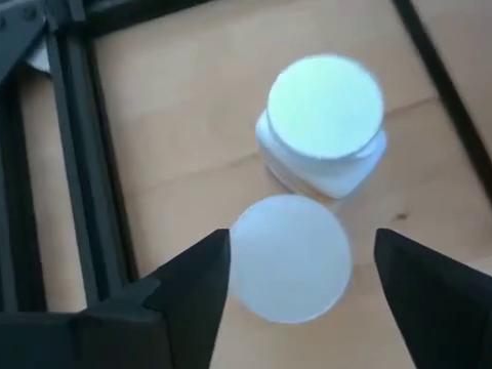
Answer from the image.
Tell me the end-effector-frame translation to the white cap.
4 mm left, 7 mm down and 3 mm forward to get there.

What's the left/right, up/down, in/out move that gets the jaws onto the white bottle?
Should be 7 mm right, 41 mm up and 16 mm forward.

